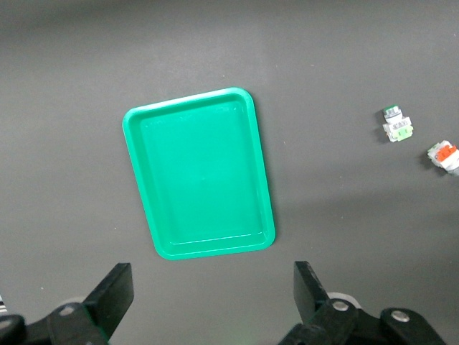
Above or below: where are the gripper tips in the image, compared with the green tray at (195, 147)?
below

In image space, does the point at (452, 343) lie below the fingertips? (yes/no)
yes

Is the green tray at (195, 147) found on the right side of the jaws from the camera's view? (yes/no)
no

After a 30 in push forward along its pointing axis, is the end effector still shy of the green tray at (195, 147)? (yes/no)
no

